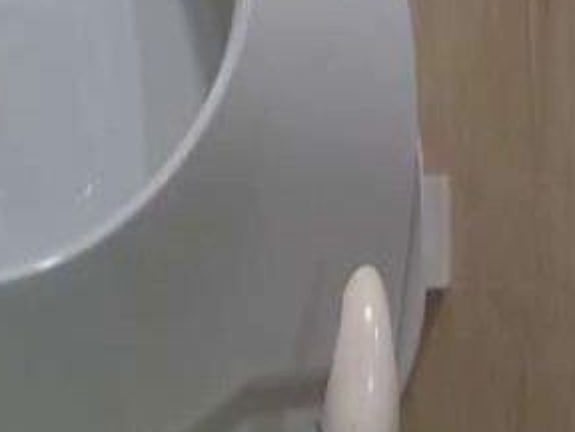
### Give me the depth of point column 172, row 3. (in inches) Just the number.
11.9

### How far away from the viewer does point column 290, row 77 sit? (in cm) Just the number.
25.2

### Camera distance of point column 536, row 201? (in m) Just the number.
0.585

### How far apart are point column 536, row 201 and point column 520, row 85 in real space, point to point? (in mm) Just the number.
83

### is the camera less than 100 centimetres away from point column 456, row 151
yes

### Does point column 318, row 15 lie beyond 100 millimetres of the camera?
yes

